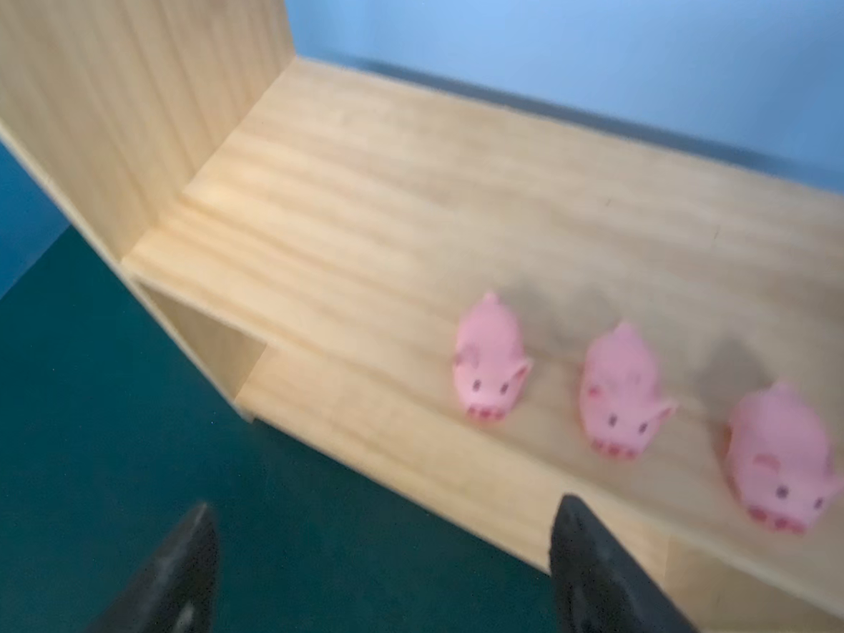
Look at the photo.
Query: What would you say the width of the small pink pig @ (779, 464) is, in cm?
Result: A gripper closing on the small pink pig @ (779, 464) needs an opening of about 3.8 cm.
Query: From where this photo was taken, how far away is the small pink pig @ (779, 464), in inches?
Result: From where the picture was taken, the small pink pig @ (779, 464) is about 6.8 in away.
